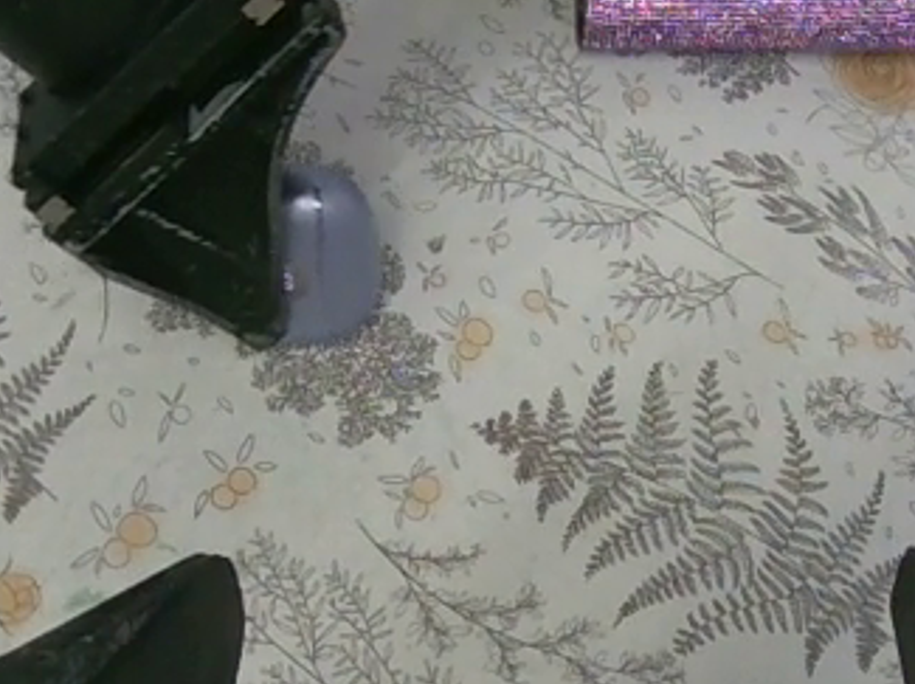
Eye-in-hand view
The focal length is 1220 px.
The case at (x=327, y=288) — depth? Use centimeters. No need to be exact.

40 cm

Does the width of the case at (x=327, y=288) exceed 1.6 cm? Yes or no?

yes

